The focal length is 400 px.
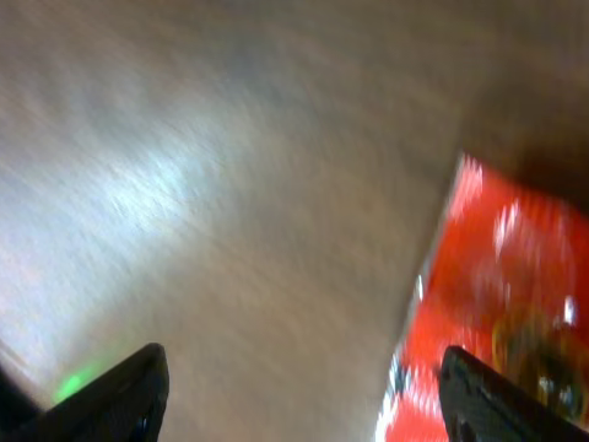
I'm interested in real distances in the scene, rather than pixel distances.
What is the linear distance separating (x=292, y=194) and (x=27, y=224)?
0.17m

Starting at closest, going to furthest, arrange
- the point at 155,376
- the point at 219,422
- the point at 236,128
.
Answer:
the point at 155,376 → the point at 236,128 → the point at 219,422

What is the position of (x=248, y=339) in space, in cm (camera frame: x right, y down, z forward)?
(-1.9, 5.0, 16.7)

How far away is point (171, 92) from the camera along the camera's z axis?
141 millimetres

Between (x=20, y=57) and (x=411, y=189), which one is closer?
(x=411, y=189)

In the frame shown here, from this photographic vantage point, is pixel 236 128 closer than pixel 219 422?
Yes

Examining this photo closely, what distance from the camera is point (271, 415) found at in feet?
0.58

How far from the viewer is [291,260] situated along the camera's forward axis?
0.14 meters

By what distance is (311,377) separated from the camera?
158 millimetres

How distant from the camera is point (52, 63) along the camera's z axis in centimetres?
16.4

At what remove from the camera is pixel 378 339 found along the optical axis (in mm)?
137

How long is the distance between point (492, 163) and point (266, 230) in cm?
7.6

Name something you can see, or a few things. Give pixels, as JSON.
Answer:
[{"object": "red packet", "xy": [527, 306]}]

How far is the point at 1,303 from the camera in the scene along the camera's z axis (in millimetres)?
269

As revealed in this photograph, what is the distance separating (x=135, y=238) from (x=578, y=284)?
16.3 centimetres

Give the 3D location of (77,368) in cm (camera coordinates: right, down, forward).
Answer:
(-13.6, 9.3, 25.1)

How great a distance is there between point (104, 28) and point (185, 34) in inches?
1.49

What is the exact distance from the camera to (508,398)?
0.07m
